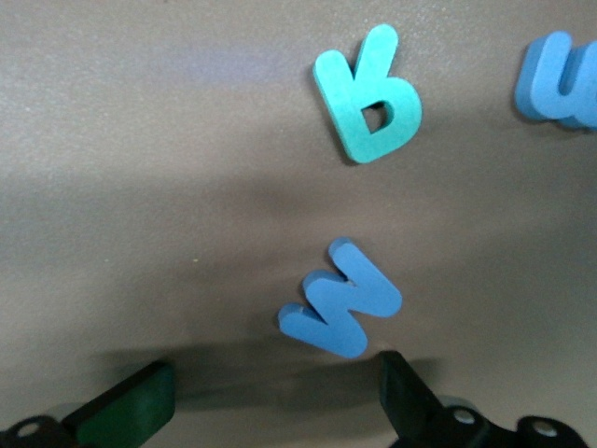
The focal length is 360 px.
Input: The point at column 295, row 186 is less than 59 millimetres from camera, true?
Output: no
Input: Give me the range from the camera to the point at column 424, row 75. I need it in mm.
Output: approx. 112 millimetres
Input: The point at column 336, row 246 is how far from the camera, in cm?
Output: approx. 11.9 centimetres
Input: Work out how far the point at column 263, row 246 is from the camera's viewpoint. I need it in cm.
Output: approx. 12.1 centimetres
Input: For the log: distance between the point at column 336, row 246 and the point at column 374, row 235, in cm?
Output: approx. 1.5 centimetres
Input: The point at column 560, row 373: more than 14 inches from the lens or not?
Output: no
